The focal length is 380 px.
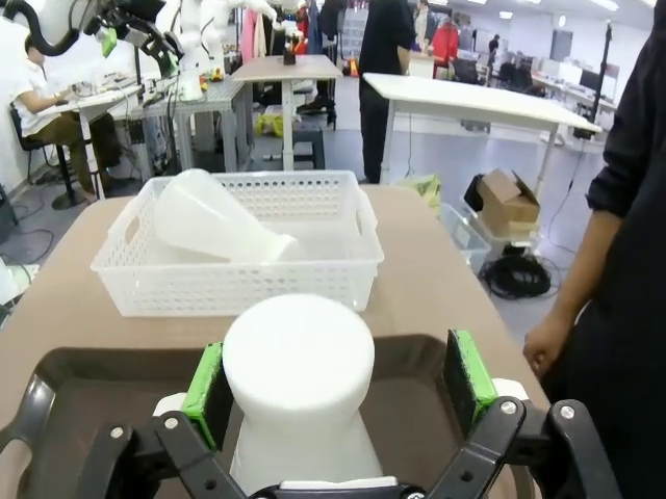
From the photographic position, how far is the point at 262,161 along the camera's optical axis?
10.179 feet

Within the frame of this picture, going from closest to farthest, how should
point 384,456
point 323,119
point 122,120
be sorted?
point 384,456 < point 122,120 < point 323,119

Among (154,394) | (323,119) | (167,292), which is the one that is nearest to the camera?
(154,394)

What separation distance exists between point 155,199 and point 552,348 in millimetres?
613

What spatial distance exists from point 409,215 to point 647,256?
1.200 ft

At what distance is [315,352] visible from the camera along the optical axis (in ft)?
0.399

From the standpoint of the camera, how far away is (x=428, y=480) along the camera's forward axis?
245 mm

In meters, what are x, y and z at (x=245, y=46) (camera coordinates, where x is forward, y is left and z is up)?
(3.096, 0.832, 1.995)

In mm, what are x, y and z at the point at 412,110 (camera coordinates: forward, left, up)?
(1392, -311, 584)

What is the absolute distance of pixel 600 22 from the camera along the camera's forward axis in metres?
3.471

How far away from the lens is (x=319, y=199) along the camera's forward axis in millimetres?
517

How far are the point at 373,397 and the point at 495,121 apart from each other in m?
1.460

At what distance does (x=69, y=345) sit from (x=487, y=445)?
0.410 metres

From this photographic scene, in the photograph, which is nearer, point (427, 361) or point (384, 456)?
point (384, 456)

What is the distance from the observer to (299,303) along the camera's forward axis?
0.451 feet

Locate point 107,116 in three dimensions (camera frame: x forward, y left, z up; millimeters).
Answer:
(2496, 1807, 1134)

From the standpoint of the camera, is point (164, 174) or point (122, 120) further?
point (122, 120)

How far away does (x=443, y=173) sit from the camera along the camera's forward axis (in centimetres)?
292.7

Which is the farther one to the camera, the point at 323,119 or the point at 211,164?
the point at 323,119

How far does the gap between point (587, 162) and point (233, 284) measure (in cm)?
464.8

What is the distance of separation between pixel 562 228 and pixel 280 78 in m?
2.077

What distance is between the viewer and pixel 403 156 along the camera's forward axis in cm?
312.9

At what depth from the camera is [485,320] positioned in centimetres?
39.1
